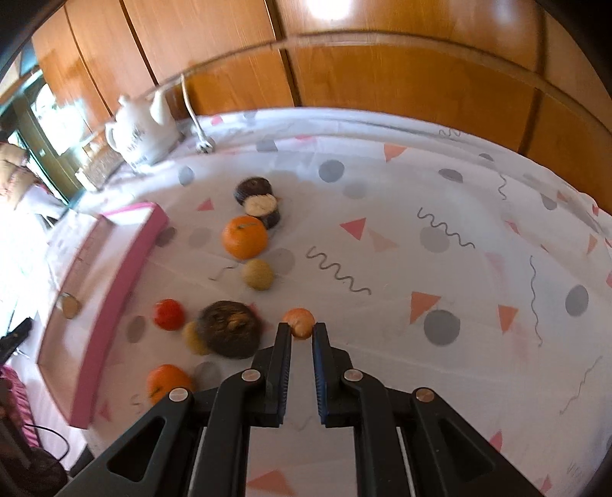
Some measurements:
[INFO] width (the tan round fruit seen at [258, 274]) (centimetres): 2.8
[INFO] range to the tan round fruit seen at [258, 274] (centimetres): 19.1
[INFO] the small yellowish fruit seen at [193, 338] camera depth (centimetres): 16.5
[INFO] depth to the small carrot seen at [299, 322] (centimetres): 13.0
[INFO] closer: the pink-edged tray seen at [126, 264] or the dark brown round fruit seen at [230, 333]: dark brown round fruit
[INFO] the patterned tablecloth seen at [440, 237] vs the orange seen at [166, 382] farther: patterned tablecloth
